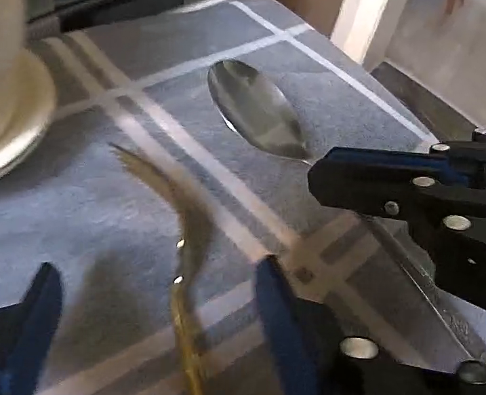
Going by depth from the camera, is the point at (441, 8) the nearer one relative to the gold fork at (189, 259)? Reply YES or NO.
NO.
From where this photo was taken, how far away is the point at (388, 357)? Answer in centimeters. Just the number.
7.8
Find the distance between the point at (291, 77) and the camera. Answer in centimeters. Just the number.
23.1
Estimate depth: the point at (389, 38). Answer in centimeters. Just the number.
118.6
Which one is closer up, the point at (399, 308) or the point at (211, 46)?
point at (399, 308)
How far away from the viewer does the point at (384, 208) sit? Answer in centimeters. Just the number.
13.8
